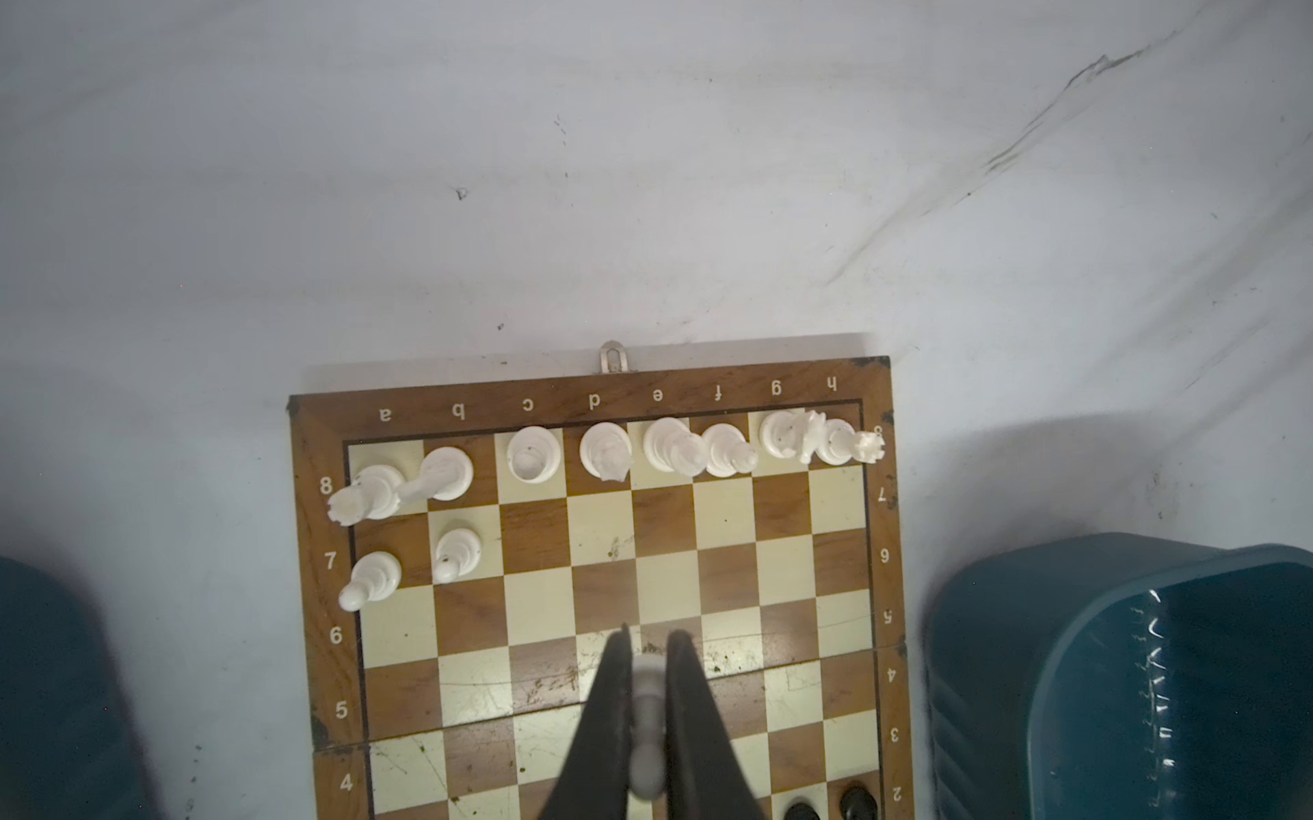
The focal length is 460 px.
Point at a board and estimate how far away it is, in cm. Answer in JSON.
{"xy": [763, 559], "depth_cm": 19.4}
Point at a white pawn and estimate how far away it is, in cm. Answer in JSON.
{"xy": [376, 573], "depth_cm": 16.2}
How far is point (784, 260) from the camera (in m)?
0.21
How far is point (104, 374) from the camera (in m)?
0.17
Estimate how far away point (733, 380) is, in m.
0.19
